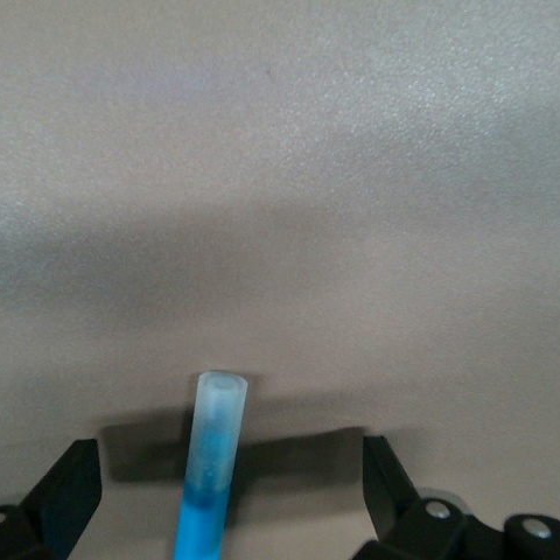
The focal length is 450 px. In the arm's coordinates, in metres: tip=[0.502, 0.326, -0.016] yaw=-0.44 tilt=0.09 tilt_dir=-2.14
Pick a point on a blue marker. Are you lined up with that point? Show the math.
Blue marker: at (212, 467)
Going straight down, the gripper lands at: (232, 446)
Offset right in the picture ≈ -0.005 m
Offset up in the picture ≈ 0.008 m (measured in the arm's xy plane; from this camera angle, the point appears below the landing spot)
Picture right, in the arm's axes = (cos(yaw), sin(yaw)) = (cos(-0.44), sin(-0.44)) = (0.905, -0.426)
Picture up, in the arm's axes = (-sin(yaw), cos(yaw)) = (0.426, 0.905)
Move = offset right × picture right + offset up × picture up = -0.005 × (0.905, -0.426) + 0.008 × (0.426, 0.905) = (-0.001, 0.009) m
Target = tip + move = (0.502, 0.326) + (-0.001, 0.009) = (0.501, 0.335) m
Distance to move = √((-0.001)² + 0.009²) = 0.009 m
Lined up (within 0.02 m)? 0.009 < 0.02, so yes
